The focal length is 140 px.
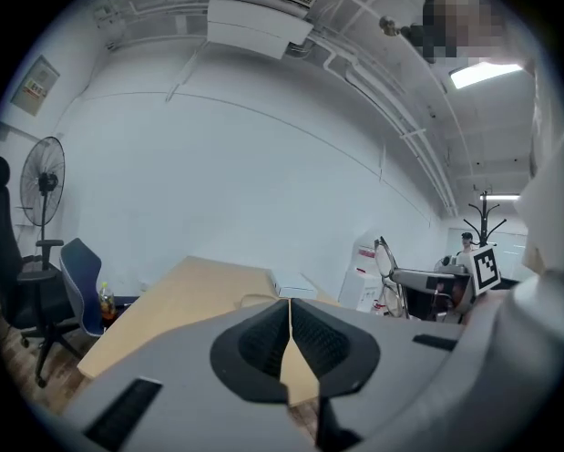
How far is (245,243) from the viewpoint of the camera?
1.10 m

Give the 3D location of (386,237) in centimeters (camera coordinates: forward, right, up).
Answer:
(171.0, 152.8, -16.7)

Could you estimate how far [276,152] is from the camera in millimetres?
1142

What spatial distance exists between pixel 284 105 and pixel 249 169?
2.690ft

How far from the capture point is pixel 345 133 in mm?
1380

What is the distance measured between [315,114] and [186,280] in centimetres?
185.6

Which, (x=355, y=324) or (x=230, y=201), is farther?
(x=230, y=201)

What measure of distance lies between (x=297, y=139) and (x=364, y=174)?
36.83 inches

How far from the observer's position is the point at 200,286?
0.61 meters

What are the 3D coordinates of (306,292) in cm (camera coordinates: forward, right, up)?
(74.3, 14.1, -38.3)

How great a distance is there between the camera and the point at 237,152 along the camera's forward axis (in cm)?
103.8

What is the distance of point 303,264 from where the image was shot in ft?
4.22

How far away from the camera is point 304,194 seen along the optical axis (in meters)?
1.25

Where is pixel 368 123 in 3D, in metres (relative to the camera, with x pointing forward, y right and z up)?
(1.517, 1.246, 1.499)

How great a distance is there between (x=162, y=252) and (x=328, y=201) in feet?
5.10

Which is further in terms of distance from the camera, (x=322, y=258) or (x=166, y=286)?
(x=322, y=258)

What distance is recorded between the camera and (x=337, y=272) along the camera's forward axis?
56.35 inches

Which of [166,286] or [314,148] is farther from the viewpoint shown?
[314,148]

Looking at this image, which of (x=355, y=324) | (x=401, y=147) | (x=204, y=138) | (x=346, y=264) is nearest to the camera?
(x=355, y=324)

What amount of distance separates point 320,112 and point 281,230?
1392 millimetres

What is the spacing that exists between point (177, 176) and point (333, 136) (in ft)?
5.17

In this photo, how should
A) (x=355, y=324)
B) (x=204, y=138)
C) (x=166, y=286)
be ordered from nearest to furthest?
(x=355, y=324) < (x=166, y=286) < (x=204, y=138)

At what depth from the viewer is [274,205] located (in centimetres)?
116.5
